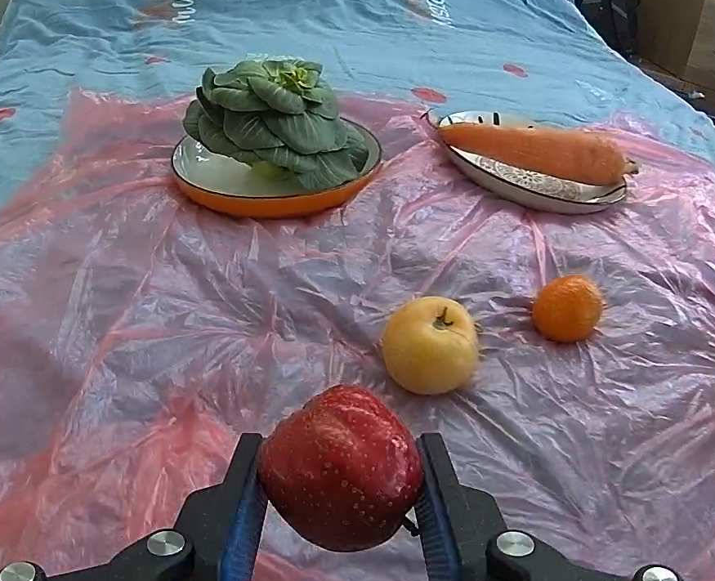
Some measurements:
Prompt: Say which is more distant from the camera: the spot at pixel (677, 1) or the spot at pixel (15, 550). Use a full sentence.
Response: From the camera's viewpoint, the farther of the spot at pixel (677, 1) and the spot at pixel (15, 550) is the spot at pixel (677, 1).

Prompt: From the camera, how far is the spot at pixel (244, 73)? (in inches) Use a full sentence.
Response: The distance from the camera to the spot at pixel (244, 73) is 13.7 inches.

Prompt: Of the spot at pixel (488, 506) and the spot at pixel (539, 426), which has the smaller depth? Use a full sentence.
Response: Out of the spot at pixel (488, 506) and the spot at pixel (539, 426), closest to the camera is the spot at pixel (488, 506).

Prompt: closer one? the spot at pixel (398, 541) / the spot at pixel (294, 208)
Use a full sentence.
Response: Comparing the spot at pixel (398, 541) and the spot at pixel (294, 208), the smaller distance from the camera belongs to the spot at pixel (398, 541).

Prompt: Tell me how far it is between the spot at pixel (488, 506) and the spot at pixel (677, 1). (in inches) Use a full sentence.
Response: distance from the spot at pixel (488, 506) to the spot at pixel (677, 1) is roughly 81.1 inches

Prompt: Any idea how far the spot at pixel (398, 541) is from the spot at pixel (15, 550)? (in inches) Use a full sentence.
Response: distance from the spot at pixel (398, 541) to the spot at pixel (15, 550) is roughly 6.3 inches

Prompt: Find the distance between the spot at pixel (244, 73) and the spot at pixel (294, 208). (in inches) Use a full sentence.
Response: The direct distance between the spot at pixel (244, 73) and the spot at pixel (294, 208) works out to 4.5 inches.

